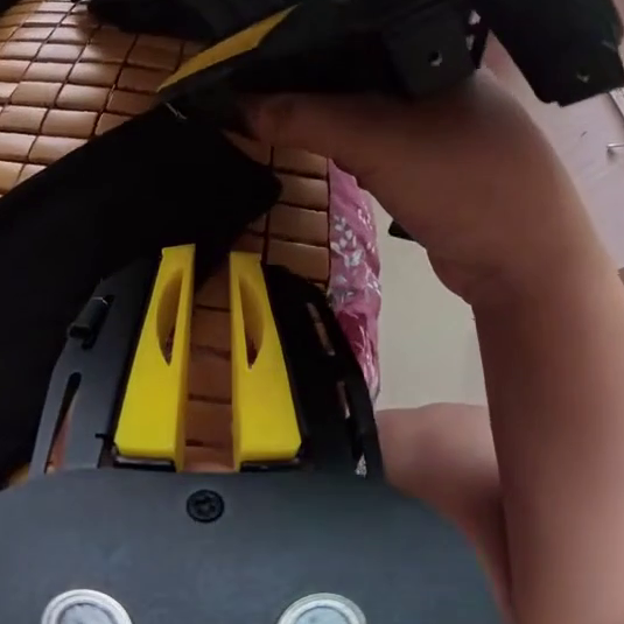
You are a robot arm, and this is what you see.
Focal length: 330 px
<question>For this image, determine the depth of the spot at pixel (x=225, y=453).</question>
<answer>18 cm</answer>
<question>For this image, determine the depth of the spot at pixel (x=77, y=455).</question>
<answer>5 cm</answer>
<question>Now find how far the spot at pixel (x=151, y=173) is from the spot at pixel (x=58, y=13).</question>
<answer>24 cm</answer>
<question>Compute the depth of the spot at pixel (x=288, y=370) in camera coordinates.</question>
<answer>8 cm</answer>
<question>Between the spot at pixel (x=225, y=453) and the spot at pixel (x=77, y=455), what's the distance?</question>
<answer>13 cm</answer>
